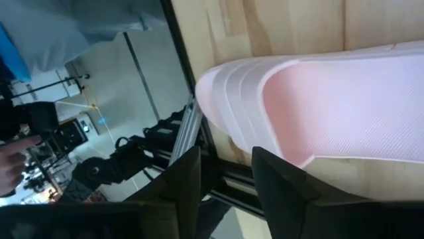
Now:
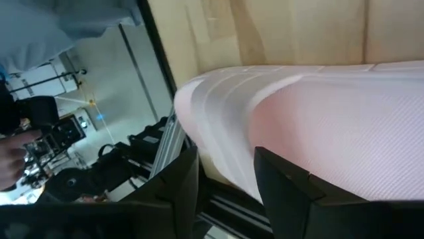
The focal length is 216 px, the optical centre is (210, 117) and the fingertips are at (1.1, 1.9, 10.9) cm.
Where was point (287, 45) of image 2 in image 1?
[289, 40]
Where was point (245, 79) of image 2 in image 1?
[256, 65]
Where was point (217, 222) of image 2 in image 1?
[232, 199]
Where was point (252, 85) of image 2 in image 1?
[262, 68]
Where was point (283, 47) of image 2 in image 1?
[285, 42]
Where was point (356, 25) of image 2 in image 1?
[337, 22]
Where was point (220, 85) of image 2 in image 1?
[237, 70]
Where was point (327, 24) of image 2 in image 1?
[317, 22]
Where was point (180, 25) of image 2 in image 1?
[201, 25]
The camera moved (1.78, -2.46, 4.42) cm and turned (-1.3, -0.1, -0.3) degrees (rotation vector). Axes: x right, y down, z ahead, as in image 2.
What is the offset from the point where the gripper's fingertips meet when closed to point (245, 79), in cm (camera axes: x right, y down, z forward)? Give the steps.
Same point in image 1: (256, 65)
Lens distortion: small
With the camera's turn undone = (256, 65) rotated by (1.3, 0.1, 0.3) degrees = (257, 60)
Shift in y = 60 - 79 = -19 px
Pixels from centre = 60 - 117 = -57 px
Depth = (focal length * move down - pixels from centre * move ahead) / shift = (216 * (-2.46) - (-57) * 4.42) / (-19) = (-531.36 - (-251.94)) / (-19) = -279.42 / (-19) = 14.7 cm
Right of the camera = (x - centre x) * depth / focal length = (245 - 210) * 14.7 / 216 = 2.4 cm
Down from the camera = (y - centre y) * depth / focal length = (79 - 117) * 14.7 / 216 = -2.6 cm
From the fingertips = (right, down, depth) - fingertips = (2.4, -2.6, 14.7) - (1.1, 1.9, 10.9) = (1.3, -4.5, 3.8) cm
Is that point where the fingertips would close? no
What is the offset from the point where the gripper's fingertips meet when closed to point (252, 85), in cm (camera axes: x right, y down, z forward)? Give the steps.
Same point in image 1: (262, 68)
Lens distortion: small
With the camera's turn undone = (262, 68) rotated by (1.3, 0.1, 0.3) degrees = (263, 63)
Shift in y = 63 - 85 = -22 px
Pixels from centre = 63 - 117 = -54 px
Depth = (focal length * move down - pixels from centre * move ahead) / shift = (216 * (-2.46) - (-54) * 4.42) / (-22) = (-531.36 - (-238.68)) / (-22) = -292.68 / (-22) = 13.3 cm
Right of the camera = (x - centre x) * depth / focal length = (252 - 210) * 13.3 / 216 = 2.6 cm
Down from the camera = (y - centre y) * depth / focal length = (85 - 117) * 13.3 / 216 = -2.0 cm
From the fingertips = (right, down, depth) - fingertips = (2.6, -2.0, 13.3) - (1.1, 1.9, 10.9) = (1.5, -3.9, 2.4) cm
Is that point where the fingertips would close? no
